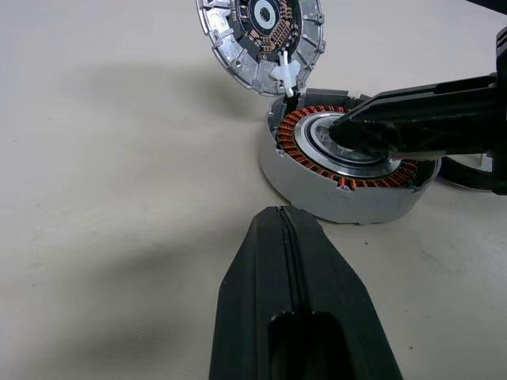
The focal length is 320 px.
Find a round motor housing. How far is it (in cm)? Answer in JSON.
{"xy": [365, 193], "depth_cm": 13.9}
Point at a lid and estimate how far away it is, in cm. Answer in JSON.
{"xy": [268, 43], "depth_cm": 18.0}
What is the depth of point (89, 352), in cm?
10.3
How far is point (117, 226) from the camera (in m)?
0.139
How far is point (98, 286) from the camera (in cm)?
11.9
